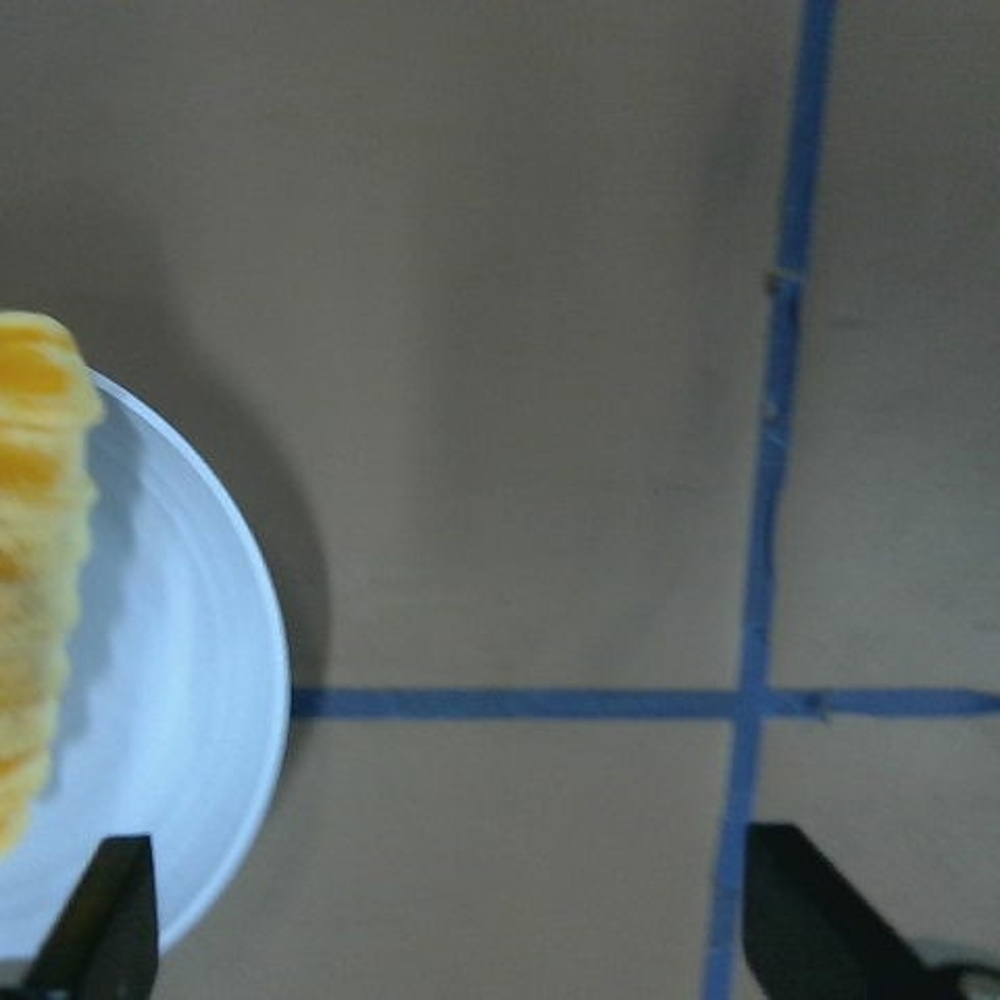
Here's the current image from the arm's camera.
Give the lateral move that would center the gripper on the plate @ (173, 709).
0.071 m left.
